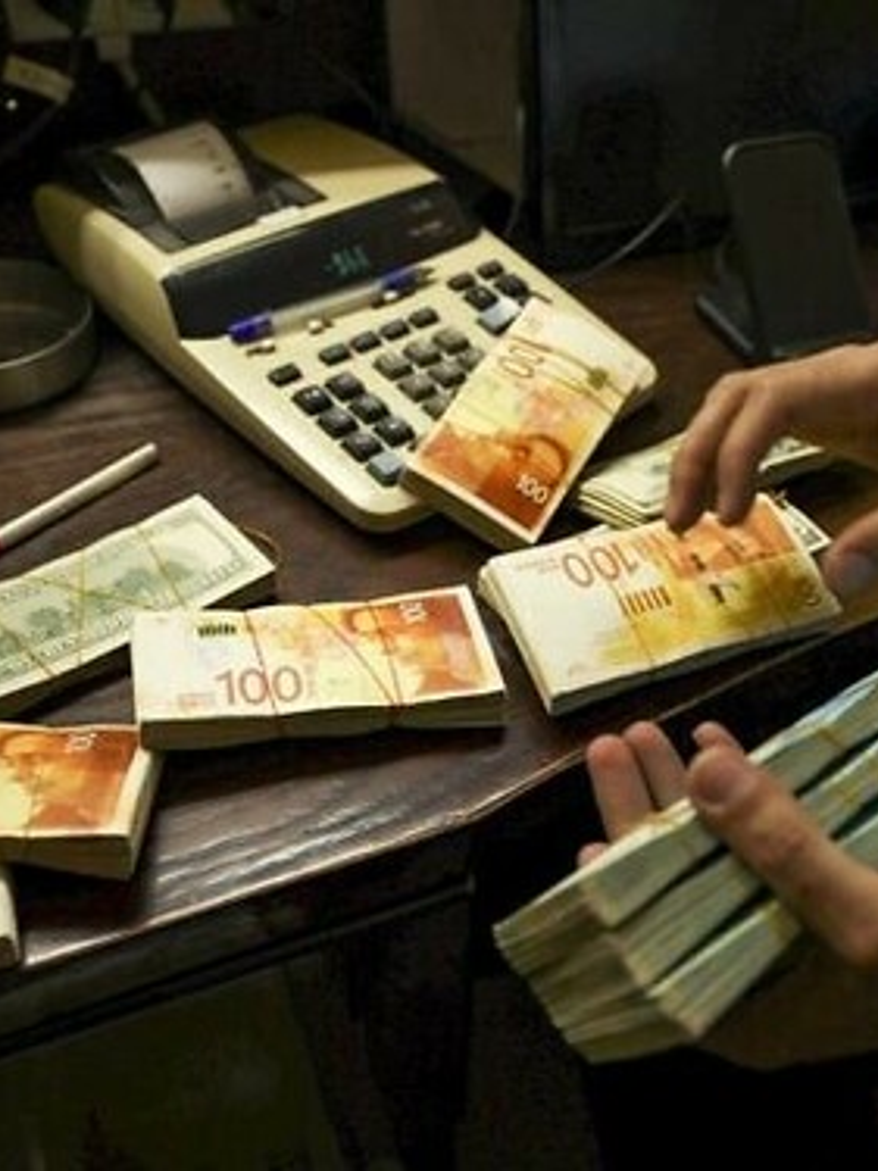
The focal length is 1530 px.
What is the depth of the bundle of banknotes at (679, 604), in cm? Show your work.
Opposite edges: (511, 641), (824, 540)
True size ~ 17.1 cm
Size in pixels = sqrt((824 - 511)**2 + (641 - 540)**2) = 329 px
Depth = focal length * true size / size in pixels = 1530 * 17.1 / 329 = 79.5 cm
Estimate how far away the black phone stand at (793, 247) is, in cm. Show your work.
Opposite edges: (783, 133), (783, 359)
True size ~ 15.0 cm
Size in pixels = 359 - 133 = 226 px
Depth = focal length * true size / size in pixels = 1530 * 15.0 / 226 = 101.5 cm
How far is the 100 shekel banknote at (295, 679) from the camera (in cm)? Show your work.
Opposite edges: (133, 683), (496, 655)
True size ~ 17.6 cm
Size in pixels = sqrt((496 - 133)**2 + (683 - 655)**2) = 364 px
Depth = focal length * true size / size in pixels = 1530 * 17.6 / 364 = 74.0 cm
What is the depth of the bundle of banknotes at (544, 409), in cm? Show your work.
Opposite edges: (600, 322), (457, 522)
True size ~ 14.1 cm
Size in pixels = sqrt((600 - 457)**2 + (522 - 322)**2) = 246 px
Depth = focal length * true size / size in pixels = 1530 * 14.1 / 246 = 87.7 cm
